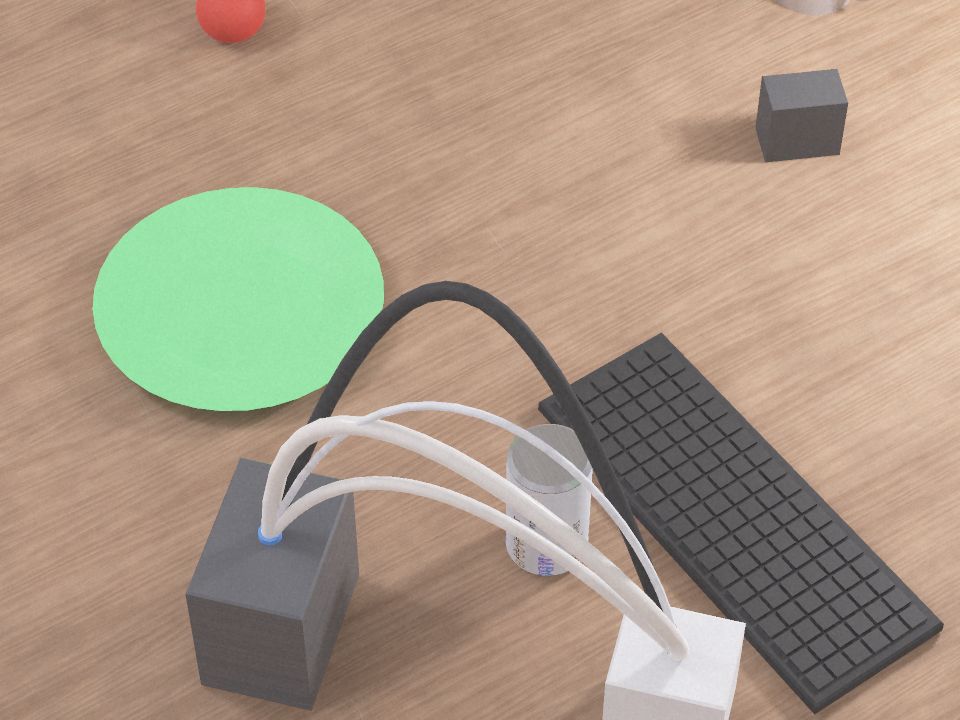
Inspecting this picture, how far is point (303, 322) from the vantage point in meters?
2.123

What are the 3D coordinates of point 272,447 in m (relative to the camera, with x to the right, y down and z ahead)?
(-0.172, 0.072, 2.045)

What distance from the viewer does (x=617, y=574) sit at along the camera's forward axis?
67.39 inches

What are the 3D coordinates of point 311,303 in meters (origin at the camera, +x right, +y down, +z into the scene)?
(-0.146, -0.049, 2.136)

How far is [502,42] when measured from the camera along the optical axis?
7.677ft

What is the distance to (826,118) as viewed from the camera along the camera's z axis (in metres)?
2.208

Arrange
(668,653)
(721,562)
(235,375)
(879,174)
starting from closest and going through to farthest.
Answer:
(668,653)
(721,562)
(235,375)
(879,174)

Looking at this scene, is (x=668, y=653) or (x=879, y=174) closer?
(x=668, y=653)

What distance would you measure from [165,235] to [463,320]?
0.907 ft

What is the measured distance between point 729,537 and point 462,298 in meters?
0.422

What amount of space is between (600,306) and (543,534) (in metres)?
0.293

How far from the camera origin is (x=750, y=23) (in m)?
2.356

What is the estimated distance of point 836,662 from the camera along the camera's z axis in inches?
74.69

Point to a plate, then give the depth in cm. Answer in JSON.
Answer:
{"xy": [236, 298], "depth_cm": 214.0}

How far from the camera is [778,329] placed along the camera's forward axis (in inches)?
83.58

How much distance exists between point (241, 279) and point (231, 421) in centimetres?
15.2

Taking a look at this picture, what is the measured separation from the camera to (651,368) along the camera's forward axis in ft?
6.808

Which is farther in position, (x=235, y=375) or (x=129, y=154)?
(x=129, y=154)
